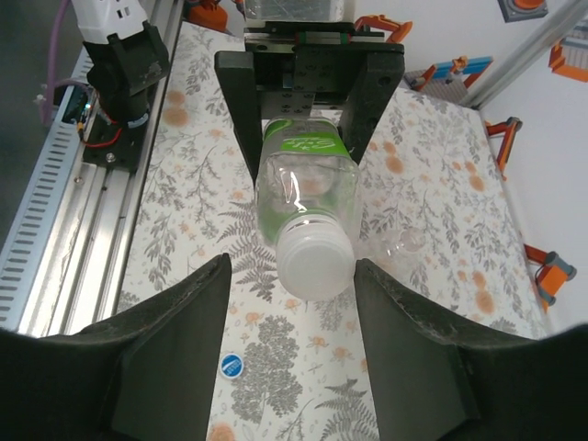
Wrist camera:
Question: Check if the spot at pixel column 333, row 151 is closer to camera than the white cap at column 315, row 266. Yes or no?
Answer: no

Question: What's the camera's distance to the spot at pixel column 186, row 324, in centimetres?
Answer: 9.2 centimetres

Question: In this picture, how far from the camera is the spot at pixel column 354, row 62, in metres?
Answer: 0.208 metres

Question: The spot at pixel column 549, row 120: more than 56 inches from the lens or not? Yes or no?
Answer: no

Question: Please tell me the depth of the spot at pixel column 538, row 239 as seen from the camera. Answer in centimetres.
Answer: 73.2 centimetres

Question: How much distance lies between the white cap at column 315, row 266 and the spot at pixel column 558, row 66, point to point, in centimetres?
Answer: 87.4 centimetres

